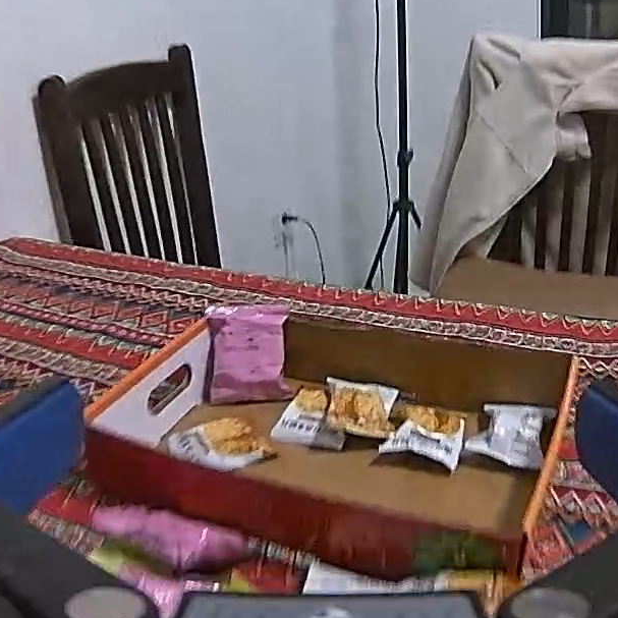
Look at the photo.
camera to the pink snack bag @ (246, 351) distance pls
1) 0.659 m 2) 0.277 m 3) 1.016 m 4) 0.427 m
1
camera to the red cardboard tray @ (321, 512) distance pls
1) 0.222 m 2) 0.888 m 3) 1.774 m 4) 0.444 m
4
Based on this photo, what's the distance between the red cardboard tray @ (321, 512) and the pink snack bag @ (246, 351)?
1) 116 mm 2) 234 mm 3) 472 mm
2
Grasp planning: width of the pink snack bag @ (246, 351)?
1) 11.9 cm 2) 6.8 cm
2
